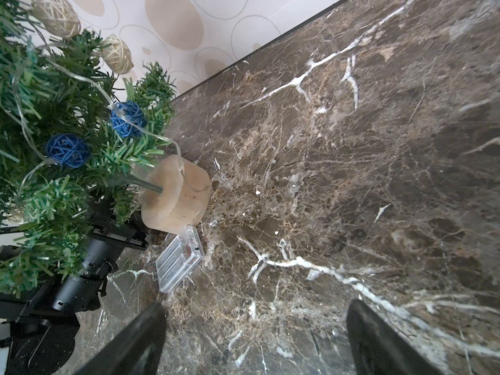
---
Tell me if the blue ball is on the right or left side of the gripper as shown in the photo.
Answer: left
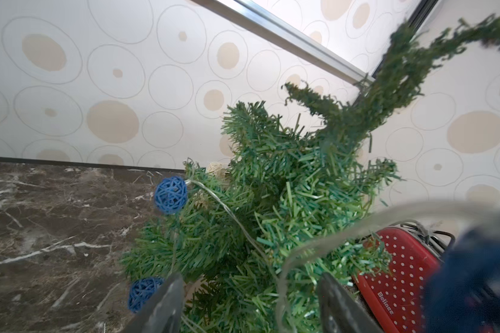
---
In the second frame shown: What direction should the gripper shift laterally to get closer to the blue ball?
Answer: left
